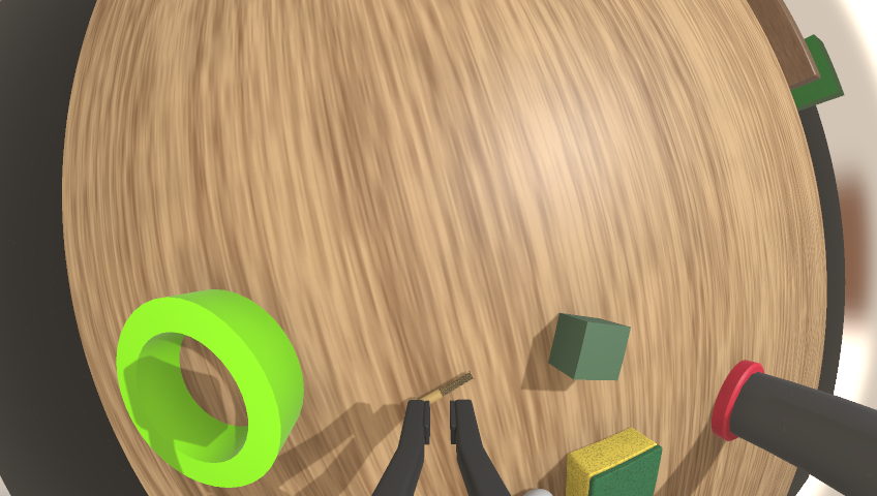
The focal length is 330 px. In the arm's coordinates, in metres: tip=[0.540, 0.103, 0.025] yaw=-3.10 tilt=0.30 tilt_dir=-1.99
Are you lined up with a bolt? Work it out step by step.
Bolt: pixel (446, 389)
Where the gripper would land: (428, 375)
Offset right in the image ≈ 0.010 m
Offset up in the image ≈ -0.006 m
Image right, in the arm's axes = (cos(yaw), sin(yaw)) = (cos(-3.10), sin(-3.10)) = (-0.999, -0.042)
Image up, in the arm's axes = (-sin(yaw), cos(yaw)) = (0.042, -0.999)
Move = offset right × image right + offset up × image up = 0.010 × (-0.999, -0.042) + (-0.006) × (0.042, -0.999) = (-0.010, 0.006) m
Target = tip + move = (0.540, 0.103) + (-0.010, 0.006) = (0.530, 0.109) m
Distance to move = √((-0.010)² + 0.006²) = 0.012 m
Lined up (within 0.02 m)? 0.012 < 0.02, so yes
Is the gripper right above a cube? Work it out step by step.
Cube: pixel (588, 347)
Where the gripper would land: (428, 375)
Offset right in the image ≈ 0.087 m
Offset up in the image ≈ 0.018 m
Image right, in the arm's axes = (cos(yaw), sin(yaw)) = (cos(-3.10), sin(-3.10)) = (-0.999, -0.042)
Image up, in the arm's axes = (-sin(yaw), cos(yaw)) = (0.042, -0.999)
Move = offset right × image right + offset up × image up = 0.087 × (-0.999, -0.042) + 0.018 × (0.042, -0.999) = (-0.086, -0.022) m
Target = tip + move = (0.540, 0.103) + (-0.086, -0.022) = (0.454, 0.081) m
Distance to move = √((-0.086)² + (-0.022)²) = 0.089 m
Lined up (within 0.02 m)? 0.089 ≥ 0.02, so no
